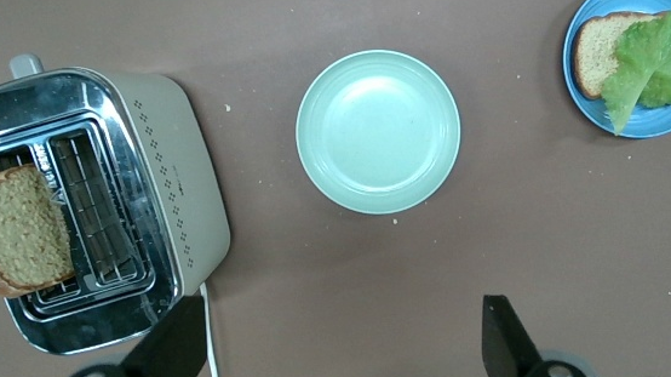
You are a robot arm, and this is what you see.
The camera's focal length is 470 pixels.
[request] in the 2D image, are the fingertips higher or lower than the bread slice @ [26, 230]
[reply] Lower
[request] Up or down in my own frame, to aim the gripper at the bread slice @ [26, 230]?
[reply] Down
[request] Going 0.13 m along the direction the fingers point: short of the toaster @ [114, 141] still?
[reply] Yes
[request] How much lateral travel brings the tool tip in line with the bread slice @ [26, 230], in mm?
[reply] 289 mm left
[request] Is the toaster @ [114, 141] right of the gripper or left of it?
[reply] Left
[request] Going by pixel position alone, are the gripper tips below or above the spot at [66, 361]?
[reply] Above
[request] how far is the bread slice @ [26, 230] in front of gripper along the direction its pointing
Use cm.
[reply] 22.9 cm
